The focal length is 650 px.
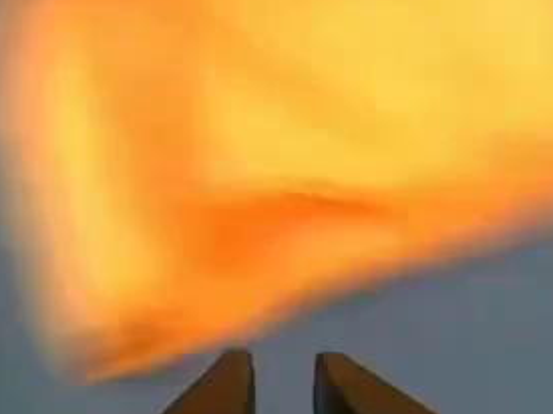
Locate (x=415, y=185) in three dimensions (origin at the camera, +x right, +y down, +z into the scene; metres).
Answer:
(0.036, -0.005, 0.177)

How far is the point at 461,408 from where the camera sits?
152 mm

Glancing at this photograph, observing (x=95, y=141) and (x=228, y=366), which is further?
(x=95, y=141)

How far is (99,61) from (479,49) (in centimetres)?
12.8

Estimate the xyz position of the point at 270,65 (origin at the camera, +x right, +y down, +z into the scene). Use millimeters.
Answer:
(-2, -43, 208)

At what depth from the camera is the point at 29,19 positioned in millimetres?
258

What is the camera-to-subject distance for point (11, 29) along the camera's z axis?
0.853 feet

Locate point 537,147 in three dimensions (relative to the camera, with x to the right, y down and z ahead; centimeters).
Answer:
(6.4, -1.4, 17.0)

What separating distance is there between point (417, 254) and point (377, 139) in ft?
0.115

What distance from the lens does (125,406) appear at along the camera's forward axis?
0.182 m

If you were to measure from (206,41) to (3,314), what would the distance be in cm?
11.3

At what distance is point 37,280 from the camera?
0.211m

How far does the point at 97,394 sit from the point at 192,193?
0.218ft

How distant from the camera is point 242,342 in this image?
0.177 metres

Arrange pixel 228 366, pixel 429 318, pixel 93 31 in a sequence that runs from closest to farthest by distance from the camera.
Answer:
pixel 228 366
pixel 429 318
pixel 93 31

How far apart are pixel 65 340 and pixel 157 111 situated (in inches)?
3.15

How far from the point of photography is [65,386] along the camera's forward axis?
0.191 meters

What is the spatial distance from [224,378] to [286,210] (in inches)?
3.94

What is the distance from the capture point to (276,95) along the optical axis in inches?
7.99

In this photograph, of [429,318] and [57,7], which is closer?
[429,318]

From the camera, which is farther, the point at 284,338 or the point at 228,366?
the point at 284,338

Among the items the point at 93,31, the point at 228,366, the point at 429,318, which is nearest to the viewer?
the point at 228,366

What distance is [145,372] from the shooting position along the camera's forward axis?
184mm
